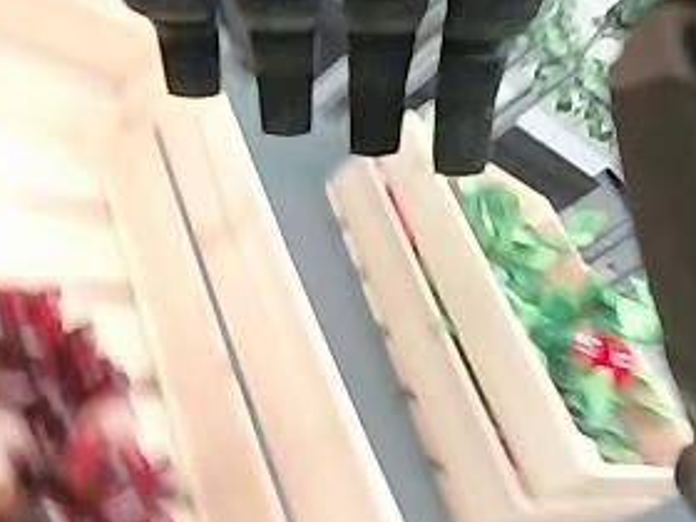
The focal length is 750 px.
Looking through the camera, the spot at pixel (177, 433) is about 15.8 inches away.
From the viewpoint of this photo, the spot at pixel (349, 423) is 14.0 inches away.
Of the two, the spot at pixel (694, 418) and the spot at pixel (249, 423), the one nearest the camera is the spot at pixel (694, 418).
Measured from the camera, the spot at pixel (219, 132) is 17.0 inches away.
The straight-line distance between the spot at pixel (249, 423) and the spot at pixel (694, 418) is 11.9 inches.
